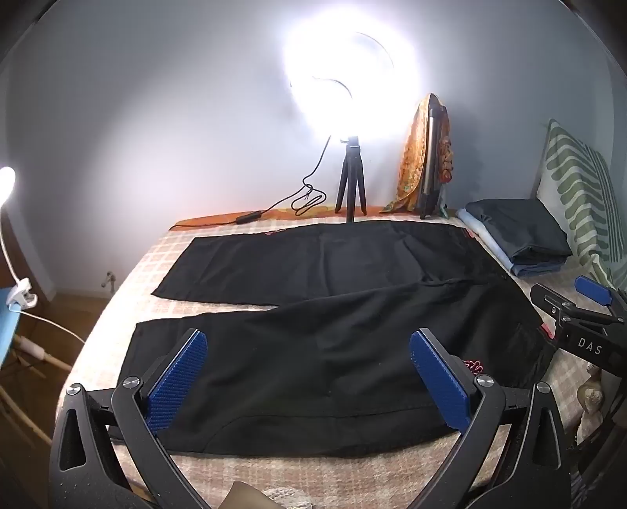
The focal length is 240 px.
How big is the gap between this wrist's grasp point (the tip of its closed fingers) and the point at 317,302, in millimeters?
171

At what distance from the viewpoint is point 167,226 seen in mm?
641

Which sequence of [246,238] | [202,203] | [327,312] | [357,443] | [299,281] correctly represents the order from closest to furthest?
[357,443], [327,312], [299,281], [246,238], [202,203]

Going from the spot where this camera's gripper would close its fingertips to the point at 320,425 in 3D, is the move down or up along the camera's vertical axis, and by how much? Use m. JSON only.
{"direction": "down", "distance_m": 0.121}

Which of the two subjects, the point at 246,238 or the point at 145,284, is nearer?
the point at 145,284

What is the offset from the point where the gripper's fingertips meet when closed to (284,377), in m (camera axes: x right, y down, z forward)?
(-0.025, 0.088, 0.098)

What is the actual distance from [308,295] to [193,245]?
11.77 inches

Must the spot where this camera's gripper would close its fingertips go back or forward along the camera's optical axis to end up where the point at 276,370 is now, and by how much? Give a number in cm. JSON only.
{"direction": "forward", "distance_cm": 10.5}

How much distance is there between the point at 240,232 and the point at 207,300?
0.695ft

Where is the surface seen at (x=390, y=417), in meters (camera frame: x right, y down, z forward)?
(0.079, 0.151, 0.184)

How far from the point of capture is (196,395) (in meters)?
0.21

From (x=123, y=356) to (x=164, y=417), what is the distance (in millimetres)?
296

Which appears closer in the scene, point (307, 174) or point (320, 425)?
point (320, 425)

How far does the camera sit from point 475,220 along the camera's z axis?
0.47 meters

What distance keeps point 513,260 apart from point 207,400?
21.12 inches

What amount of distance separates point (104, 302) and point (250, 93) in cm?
104.7

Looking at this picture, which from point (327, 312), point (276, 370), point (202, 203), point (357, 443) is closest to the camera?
point (357, 443)

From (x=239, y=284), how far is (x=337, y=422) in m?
0.25

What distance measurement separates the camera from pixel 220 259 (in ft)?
1.40

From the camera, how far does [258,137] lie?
1.650 ft

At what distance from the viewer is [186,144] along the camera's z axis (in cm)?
50.5

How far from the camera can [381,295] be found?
30.4 cm

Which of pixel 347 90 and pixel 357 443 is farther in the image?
pixel 347 90

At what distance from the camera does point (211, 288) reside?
0.36 meters

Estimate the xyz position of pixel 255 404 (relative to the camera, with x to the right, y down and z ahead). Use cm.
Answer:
(-5.3, 14.4, 20.4)

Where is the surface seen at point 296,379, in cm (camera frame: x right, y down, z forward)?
(-1.2, 12.4, 22.6)

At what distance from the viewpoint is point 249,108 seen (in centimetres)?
46.0
